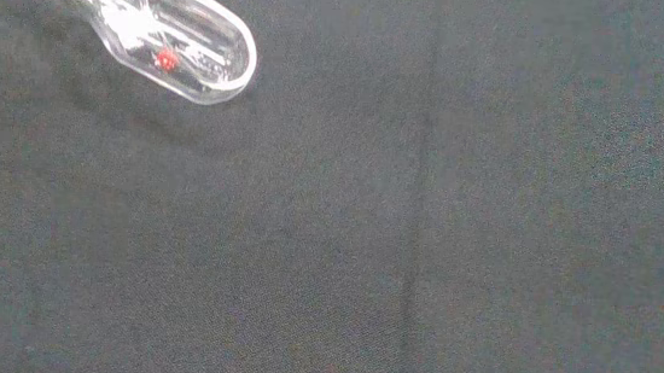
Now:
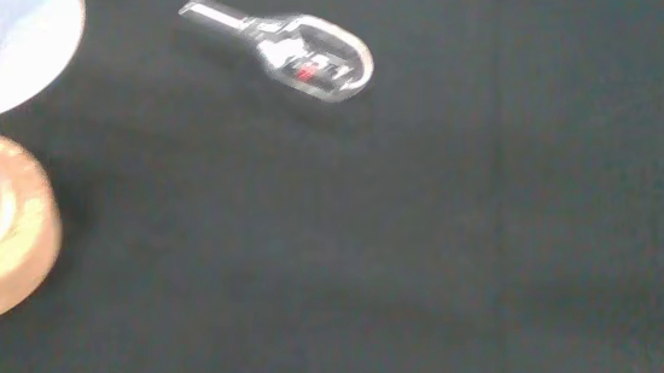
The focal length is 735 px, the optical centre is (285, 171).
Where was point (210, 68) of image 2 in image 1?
[24, 38]
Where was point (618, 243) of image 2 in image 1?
[563, 333]
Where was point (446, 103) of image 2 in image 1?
[356, 118]
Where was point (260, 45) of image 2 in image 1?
[100, 11]
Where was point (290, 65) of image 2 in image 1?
[143, 47]
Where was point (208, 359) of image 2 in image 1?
out of view
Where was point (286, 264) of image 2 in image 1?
[89, 351]
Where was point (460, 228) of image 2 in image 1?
[354, 303]
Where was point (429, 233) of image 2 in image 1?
[309, 308]
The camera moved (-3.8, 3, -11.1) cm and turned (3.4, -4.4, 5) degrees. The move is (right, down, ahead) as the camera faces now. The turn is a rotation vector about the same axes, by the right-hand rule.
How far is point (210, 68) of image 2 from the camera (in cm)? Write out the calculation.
Same point in image 1: (24, 38)
Lens distortion: small
With the camera's turn undone = (24, 38) rotated by (-3.4, 4.4, -5) degrees = (79, 105)
Shift in x = 79 - 210 = -131 px
Pixels from centre = 79 - 285 = -206 px
Depth = (focal length × move right - pixels from centre × move ahead) / shift = (735 × (-3.8) - (-206) × (-11.1)) / (-131) = (-2793 - 2286.6) / (-131) = -5079.6 / (-131) = 38.8 cm
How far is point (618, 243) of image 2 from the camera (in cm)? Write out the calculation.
Same point in image 1: (563, 333)
Lens distortion: small
With the camera's turn undone = (563, 333) rotated by (-3.4, 4.4, -5) degrees = (650, 357)
Shift in y = 357 - 243 = 114 px
Pixels from centre = 357 - 171 = 186 px
Depth = (focal length × move down - pixels from centre × move ahead) / shift = (735 × 3 - 186 × (-11.1)) / 114 = (2205 - (-2064.6)) / 114 = 4269.6 / 114 = 37.5 cm
